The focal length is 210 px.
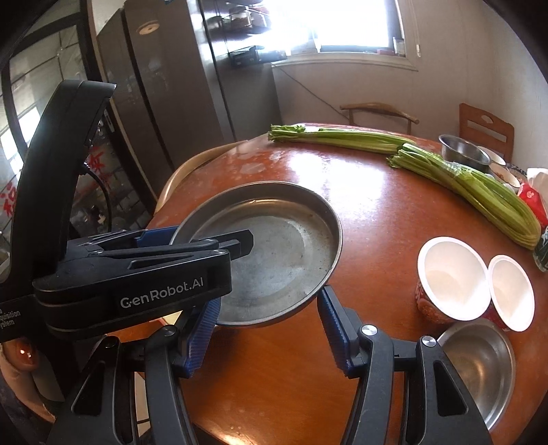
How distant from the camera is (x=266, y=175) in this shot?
1.500ft

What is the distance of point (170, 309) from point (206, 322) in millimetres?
25

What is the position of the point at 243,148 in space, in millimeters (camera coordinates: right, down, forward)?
(-81, -261, 601)

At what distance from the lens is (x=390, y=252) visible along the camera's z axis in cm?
25.9

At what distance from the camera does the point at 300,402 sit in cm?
15.5

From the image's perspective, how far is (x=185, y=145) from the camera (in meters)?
1.00

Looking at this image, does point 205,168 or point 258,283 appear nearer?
point 258,283

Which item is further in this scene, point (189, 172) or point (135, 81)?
point (135, 81)

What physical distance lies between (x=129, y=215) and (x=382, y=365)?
1937 millimetres

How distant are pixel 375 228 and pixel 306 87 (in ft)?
4.04

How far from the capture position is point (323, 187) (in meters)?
0.39

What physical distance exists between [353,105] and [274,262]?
4.270 feet

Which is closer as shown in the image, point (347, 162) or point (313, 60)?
point (347, 162)

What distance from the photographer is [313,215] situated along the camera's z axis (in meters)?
0.17

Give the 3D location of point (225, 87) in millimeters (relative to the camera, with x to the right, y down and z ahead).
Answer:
(-203, -670, 779)

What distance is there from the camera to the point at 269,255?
0.16m

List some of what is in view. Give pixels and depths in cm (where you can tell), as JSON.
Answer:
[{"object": "round brown table", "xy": [370, 212], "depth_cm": 32.0}, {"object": "small steel bowl", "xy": [480, 369]}]

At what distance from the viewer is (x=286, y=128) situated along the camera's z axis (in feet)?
1.85
